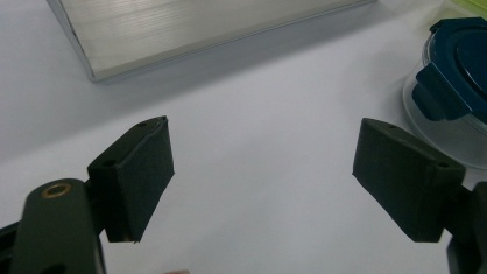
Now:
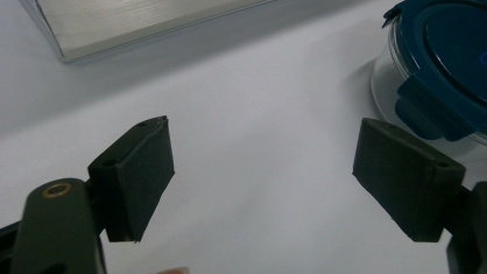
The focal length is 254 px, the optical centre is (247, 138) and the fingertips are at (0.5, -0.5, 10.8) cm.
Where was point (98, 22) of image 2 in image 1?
[125, 46]
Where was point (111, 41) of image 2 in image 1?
[136, 63]
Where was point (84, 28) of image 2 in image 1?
[113, 51]
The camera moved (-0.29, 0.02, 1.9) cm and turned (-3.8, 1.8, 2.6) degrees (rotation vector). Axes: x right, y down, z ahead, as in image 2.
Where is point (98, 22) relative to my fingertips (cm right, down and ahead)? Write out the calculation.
Match in image 1: (125, 46)
Lens distortion: small
With the camera's turn undone = (125, 46) rotated by (3.8, -1.8, -2.6) degrees = (107, 31)
Shift in x = 107 - 98 = 9 px, too small to triangulate
Estimated depth: about 21.4 cm
Right of the camera: about -12.7 cm
Down from the camera: about -9.9 cm
Offset = (right, down, depth) - fingertips = (-12.7, -9.9, 21.4) - (0.5, -0.5, 10.8) = (-13.2, -9.4, 10.6) cm
Between the fingers? no
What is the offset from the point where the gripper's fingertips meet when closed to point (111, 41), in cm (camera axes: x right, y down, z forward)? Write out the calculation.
Match in image 1: (136, 63)
Lens distortion: small
With the camera's turn undone = (136, 63) rotated by (3.8, -1.8, -2.6) degrees = (120, 49)
Shift in x = 120 - 111 = 9 px, too small to triangulate
Estimated depth: about 21.1 cm
Right of the camera: about -11.4 cm
Down from the camera: about -8.2 cm
Offset = (right, down, depth) - fingertips = (-11.4, -8.2, 21.1) - (0.5, -0.5, 10.8) = (-11.9, -7.7, 10.3) cm
Between the fingers? no
